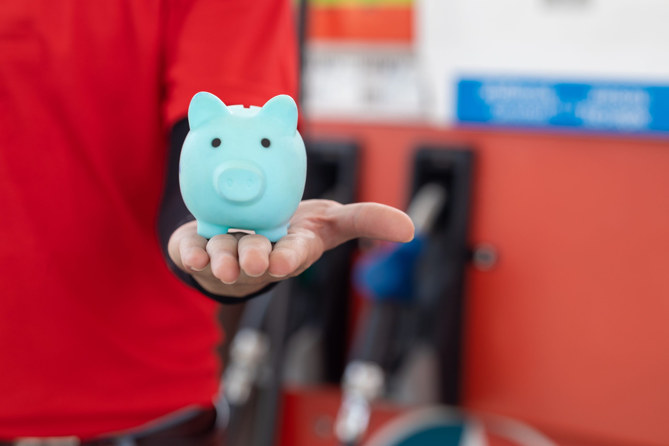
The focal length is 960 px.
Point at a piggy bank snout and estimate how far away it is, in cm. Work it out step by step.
Pixel: (239, 183)
Endpoints: (215, 182), (264, 185)
Size in the image = √((264 - 215)² + (185 - 182)²) = 49 px
Real size ≈ 2.9 cm
Distance from the camera = focal length × real size / size in the image = 960 × 2.9 / 49 = 56.8 cm
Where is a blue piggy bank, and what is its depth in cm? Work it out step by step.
Pixel: (243, 166)
Endpoints: (239, 105), (245, 228)
Size in the image = √((245 - 239)² + (228 - 105)²) = 123 px
Real size ≈ 7.4 cm
Distance from the camera = focal length × real size / size in the image = 960 × 7.4 / 123 = 57.8 cm
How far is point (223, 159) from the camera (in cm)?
56.6
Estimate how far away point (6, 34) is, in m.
0.744
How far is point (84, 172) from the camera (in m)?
0.774
